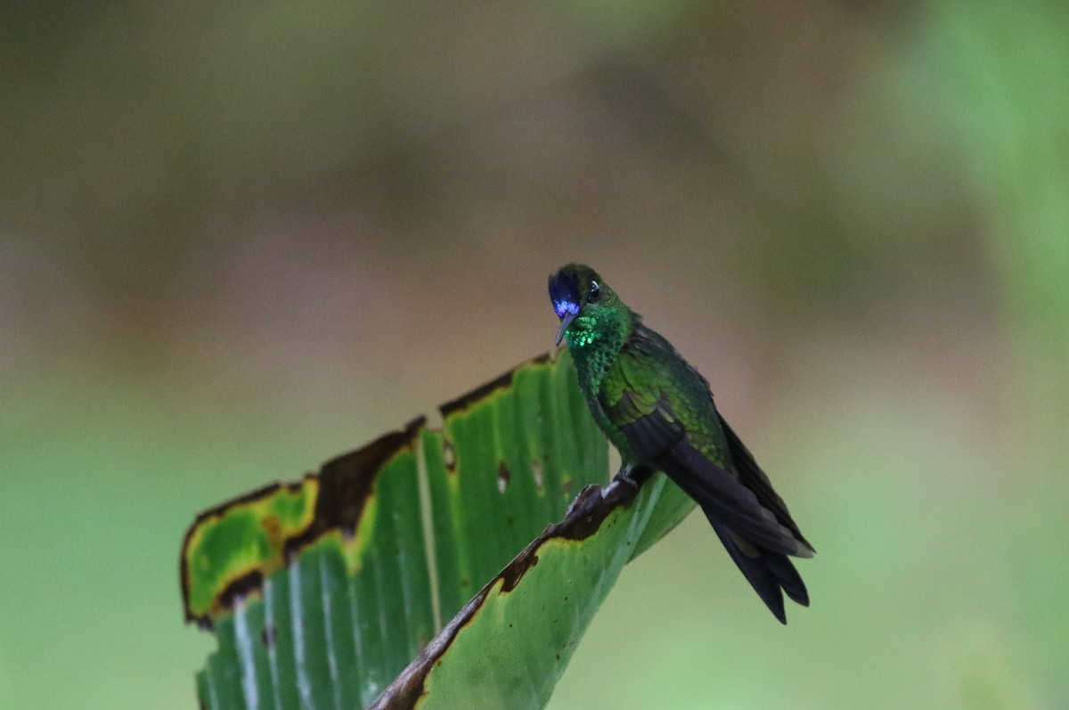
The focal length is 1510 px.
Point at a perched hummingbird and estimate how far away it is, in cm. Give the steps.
Position in the image: (674, 431)
Edge pixels: (552, 273), (806, 604)
Apparent span = sqrt((806 - 552)^2 + (604 - 273)^2) = 417 px
True span: about 10.0 cm
Depth = focal length * true span / apparent span = 1510 * 10.0 / 417 = 36.2 cm
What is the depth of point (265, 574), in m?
0.405
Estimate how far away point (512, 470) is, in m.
0.400
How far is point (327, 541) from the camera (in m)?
0.407
